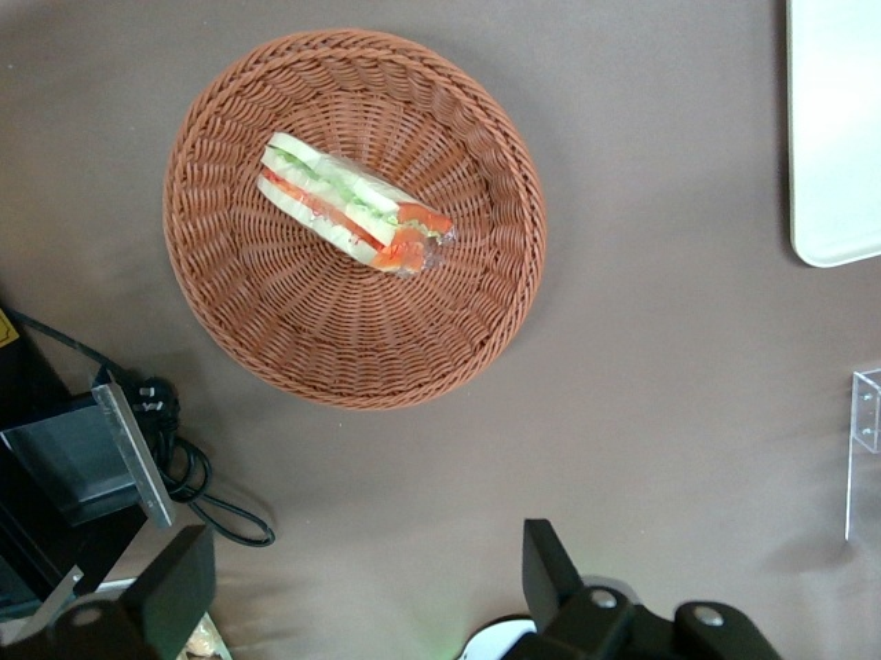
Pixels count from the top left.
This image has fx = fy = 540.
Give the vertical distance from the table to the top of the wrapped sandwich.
5 in
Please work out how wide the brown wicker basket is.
11 in
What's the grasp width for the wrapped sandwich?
2 in
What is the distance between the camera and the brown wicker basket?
19 in
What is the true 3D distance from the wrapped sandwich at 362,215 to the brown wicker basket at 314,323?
7 in
